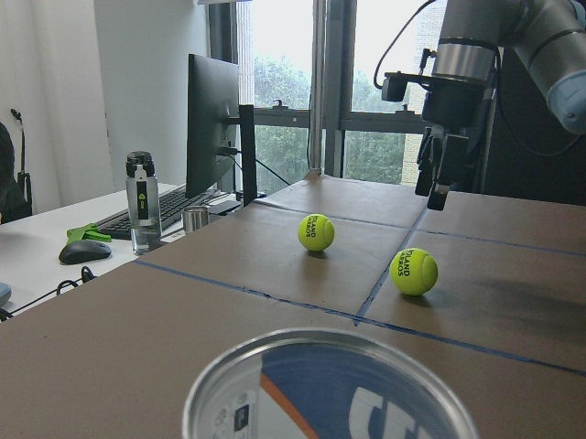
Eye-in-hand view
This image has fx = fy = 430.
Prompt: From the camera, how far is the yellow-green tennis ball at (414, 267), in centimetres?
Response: 60.4 centimetres.

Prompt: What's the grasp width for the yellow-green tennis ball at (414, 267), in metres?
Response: 0.068 metres.

